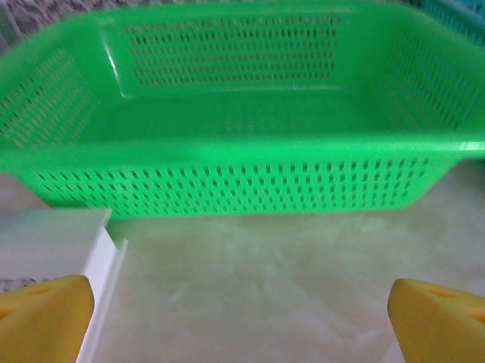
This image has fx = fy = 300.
Along the tool axis, the green basket near column 227, row 144 sits beyond the tool tip by 2.7 inches.
The alignment correction needed for the green basket near column 227, row 144 in the gripper's frame is 0.2 inches left and 1.0 inches up.
